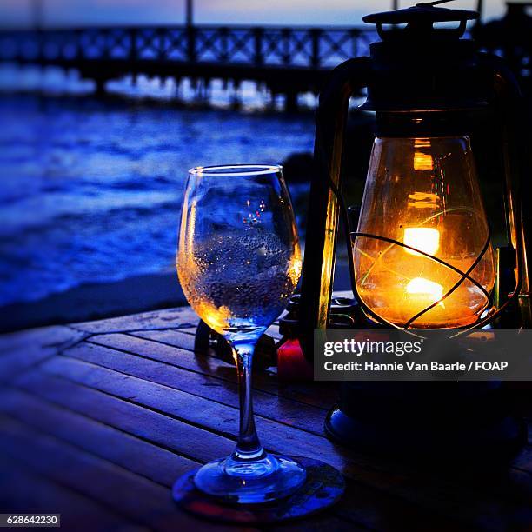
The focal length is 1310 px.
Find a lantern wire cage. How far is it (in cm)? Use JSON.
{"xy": [455, 286], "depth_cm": 88.4}
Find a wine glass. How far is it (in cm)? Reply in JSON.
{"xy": [240, 301], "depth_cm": 79.1}
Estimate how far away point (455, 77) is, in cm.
87.9
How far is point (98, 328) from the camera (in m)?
1.200
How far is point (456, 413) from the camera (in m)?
0.891
